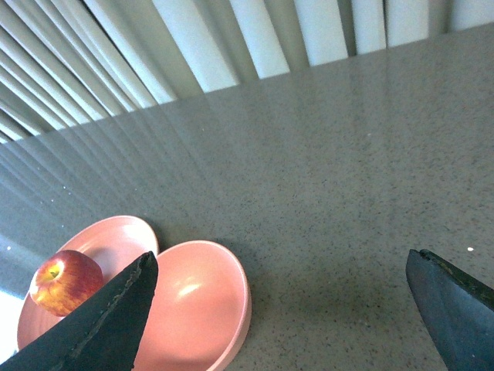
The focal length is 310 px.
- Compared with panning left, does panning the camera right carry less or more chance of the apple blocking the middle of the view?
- Less.
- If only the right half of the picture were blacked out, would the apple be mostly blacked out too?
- No.
